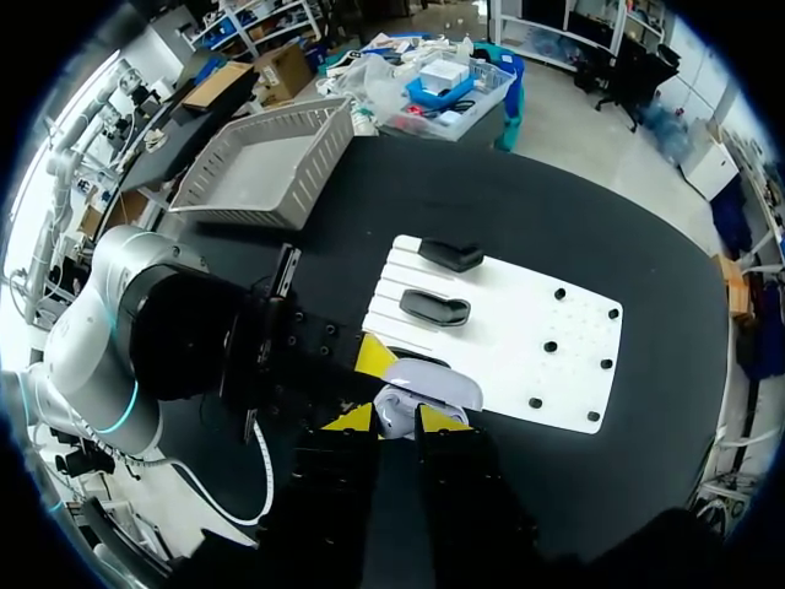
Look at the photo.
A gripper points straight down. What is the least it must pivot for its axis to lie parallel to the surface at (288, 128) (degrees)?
7 deg
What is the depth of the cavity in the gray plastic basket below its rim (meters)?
0.079 metres
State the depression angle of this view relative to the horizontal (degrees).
70 deg
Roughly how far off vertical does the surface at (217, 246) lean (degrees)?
90 deg
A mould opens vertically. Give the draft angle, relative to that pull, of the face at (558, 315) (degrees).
90 deg
